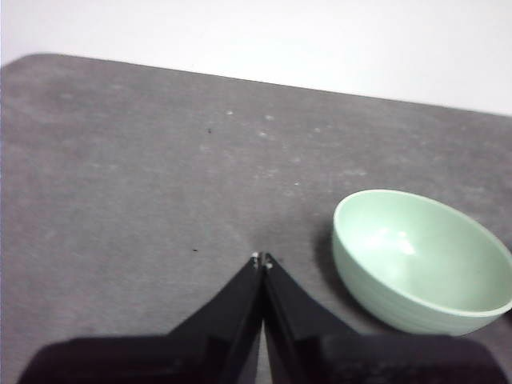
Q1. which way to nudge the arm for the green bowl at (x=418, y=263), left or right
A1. Going by the photo, right.

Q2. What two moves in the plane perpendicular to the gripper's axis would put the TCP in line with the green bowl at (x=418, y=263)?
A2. It's 14.2 centimeters right and 10.4 centimeters down.

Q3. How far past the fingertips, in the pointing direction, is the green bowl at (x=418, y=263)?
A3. It's 17.2 centimeters.

